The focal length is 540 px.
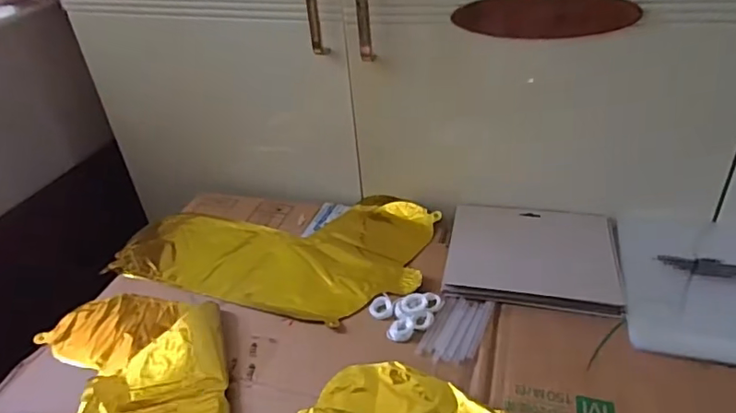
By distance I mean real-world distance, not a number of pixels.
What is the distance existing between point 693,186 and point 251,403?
0.566 metres

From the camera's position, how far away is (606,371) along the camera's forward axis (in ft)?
1.761

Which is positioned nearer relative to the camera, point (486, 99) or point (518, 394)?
point (518, 394)

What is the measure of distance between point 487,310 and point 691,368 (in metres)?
0.202

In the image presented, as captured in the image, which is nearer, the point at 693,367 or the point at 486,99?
the point at 693,367

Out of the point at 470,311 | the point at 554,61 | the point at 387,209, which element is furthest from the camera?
the point at 387,209

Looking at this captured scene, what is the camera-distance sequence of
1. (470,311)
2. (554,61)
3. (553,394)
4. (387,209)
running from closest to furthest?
(553,394), (470,311), (554,61), (387,209)

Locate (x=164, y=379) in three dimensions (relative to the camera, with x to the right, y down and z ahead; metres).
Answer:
(-0.204, 0.174, 0.546)

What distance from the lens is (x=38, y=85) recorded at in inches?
35.86

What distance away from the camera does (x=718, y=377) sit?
51.9 cm

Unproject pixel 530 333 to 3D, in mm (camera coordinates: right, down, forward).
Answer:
(174, 135, 580)

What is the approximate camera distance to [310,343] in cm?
59.0

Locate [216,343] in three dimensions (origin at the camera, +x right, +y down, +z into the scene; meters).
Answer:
(-0.165, 0.149, 0.591)

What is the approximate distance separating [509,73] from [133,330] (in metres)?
0.561

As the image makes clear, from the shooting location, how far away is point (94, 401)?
51.7 cm

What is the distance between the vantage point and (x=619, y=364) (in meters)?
0.541

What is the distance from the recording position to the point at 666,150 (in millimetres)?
650

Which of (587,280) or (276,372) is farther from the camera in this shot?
(587,280)

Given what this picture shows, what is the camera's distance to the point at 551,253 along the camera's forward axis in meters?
0.670

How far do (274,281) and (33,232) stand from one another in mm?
581

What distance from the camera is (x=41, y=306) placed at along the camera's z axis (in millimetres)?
1018

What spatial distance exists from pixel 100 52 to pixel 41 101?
0.473 ft

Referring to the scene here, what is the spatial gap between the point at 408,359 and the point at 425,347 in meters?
0.025
